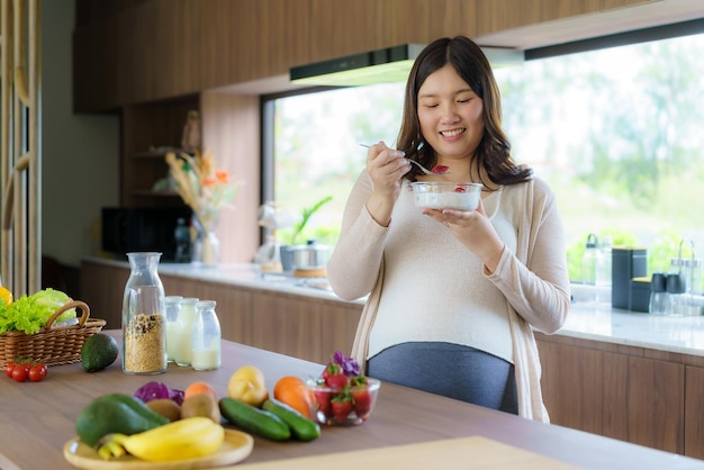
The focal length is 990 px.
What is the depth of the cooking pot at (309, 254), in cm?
459.8
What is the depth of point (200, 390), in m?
1.67
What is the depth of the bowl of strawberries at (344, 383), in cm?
165.8
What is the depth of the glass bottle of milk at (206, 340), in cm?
219.7
